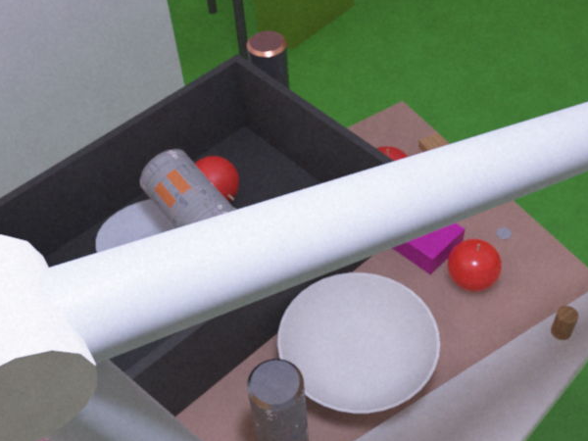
What's the length of the vector from the can at <278, 409> to pixel <583, 150>?
A. 54.0 cm
B. 26.5 cm
C. 37.8 cm
-> C
how far away is the can at <278, 409> from the camera in this shot
A. 154.5 cm
B. 70.6 cm
-> B
Estimate the camera's range to the cylinder at <564, 322>.
A. 20.7 cm
B. 10.2 cm
C. 85.9 cm
D. 42.2 cm
-> C
Between pixel <34, 191> and pixel <587, 220>, how much farther out is the latter?
A. 177.7 cm
B. 30.9 cm
C. 55.4 cm
D. 99.2 cm
-> D
what's the gap in depth from the bowl at <360, 342> to pixel <138, 33>
A. 98.4 cm
B. 69.8 cm
C. 35.2 cm
D. 49.6 cm
-> C
